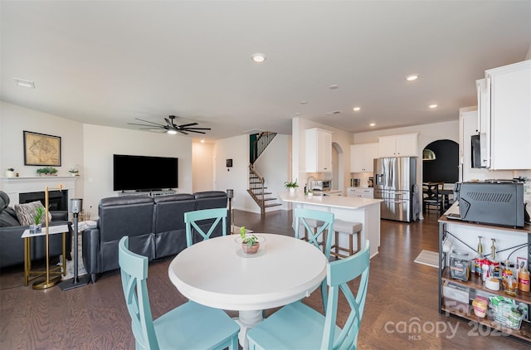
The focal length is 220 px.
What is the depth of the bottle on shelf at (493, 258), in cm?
195.9
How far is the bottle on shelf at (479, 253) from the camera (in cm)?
208.8
